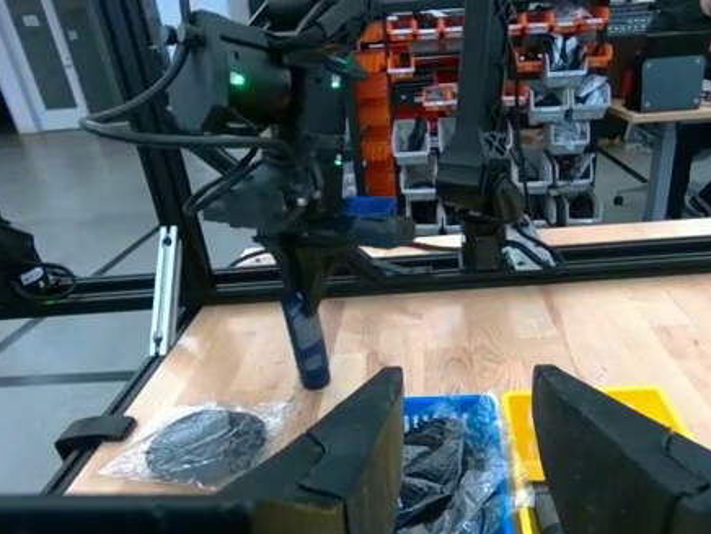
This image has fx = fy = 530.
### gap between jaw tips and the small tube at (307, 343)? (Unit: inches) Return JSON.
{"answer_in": 14.6}

